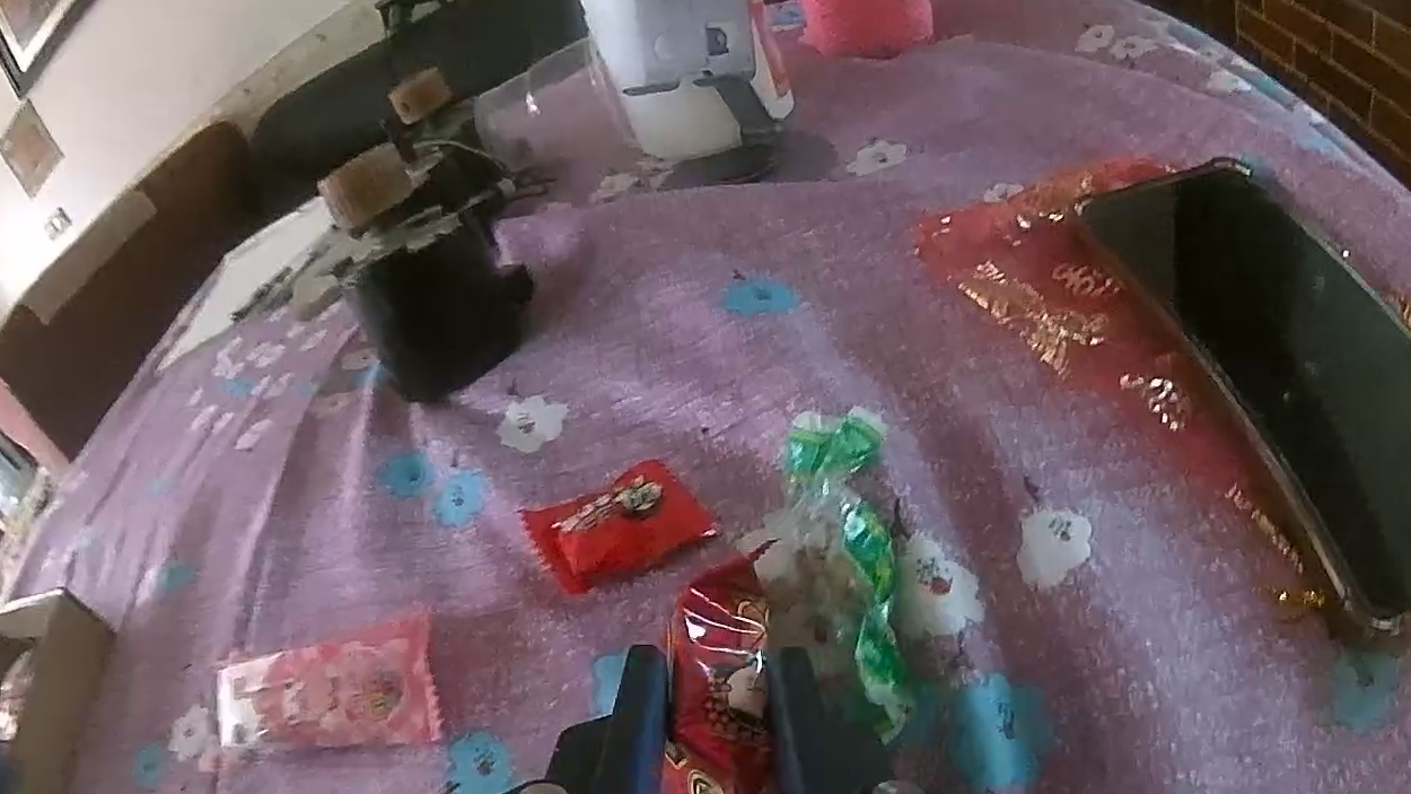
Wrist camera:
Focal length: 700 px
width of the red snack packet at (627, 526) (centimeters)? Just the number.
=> 2.2
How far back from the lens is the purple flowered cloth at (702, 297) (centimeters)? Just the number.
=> 21.7
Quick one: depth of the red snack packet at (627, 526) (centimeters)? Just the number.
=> 16.6
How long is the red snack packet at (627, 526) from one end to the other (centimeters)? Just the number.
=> 4.0
